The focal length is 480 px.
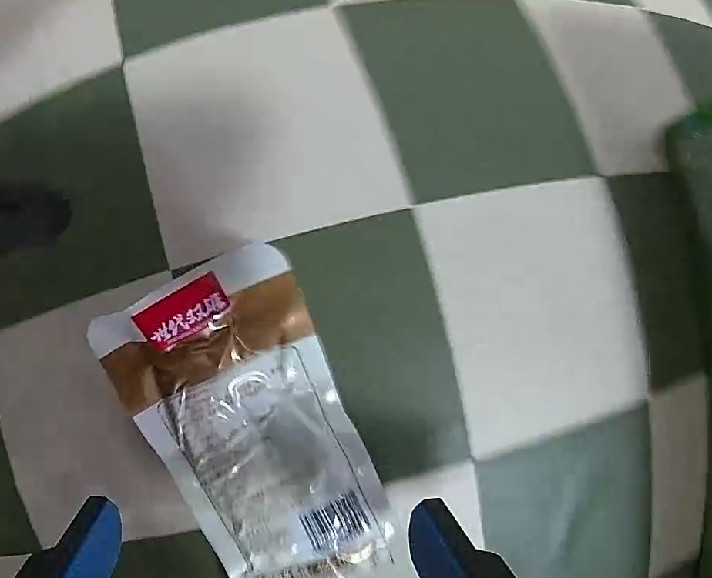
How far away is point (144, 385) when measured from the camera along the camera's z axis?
0.424 feet

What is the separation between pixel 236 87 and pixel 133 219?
0.06 metres

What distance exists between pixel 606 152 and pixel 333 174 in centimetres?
10.8

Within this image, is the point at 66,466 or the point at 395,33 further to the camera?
the point at 395,33

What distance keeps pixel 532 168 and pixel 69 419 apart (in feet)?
0.61

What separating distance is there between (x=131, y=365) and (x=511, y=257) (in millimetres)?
127

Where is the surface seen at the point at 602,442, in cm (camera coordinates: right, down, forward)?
(9.2, 5.0, 15.1)

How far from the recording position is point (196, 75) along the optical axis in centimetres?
15.4

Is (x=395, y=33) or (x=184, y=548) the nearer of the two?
(x=184, y=548)

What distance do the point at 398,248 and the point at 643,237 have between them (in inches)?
3.91

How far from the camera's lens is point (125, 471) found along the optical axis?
0.447 ft

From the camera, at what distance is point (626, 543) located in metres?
0.15

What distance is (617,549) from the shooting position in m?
0.15

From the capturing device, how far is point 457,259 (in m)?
0.15

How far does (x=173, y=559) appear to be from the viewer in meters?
0.13

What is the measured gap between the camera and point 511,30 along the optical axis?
168 millimetres

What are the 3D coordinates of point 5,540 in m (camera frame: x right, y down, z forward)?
(-0.135, 0.095, 0.128)

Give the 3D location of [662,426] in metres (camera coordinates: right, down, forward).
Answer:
(0.122, 0.045, 0.152)

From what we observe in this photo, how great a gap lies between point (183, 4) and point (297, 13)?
0.151 feet

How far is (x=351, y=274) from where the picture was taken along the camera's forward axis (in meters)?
0.15
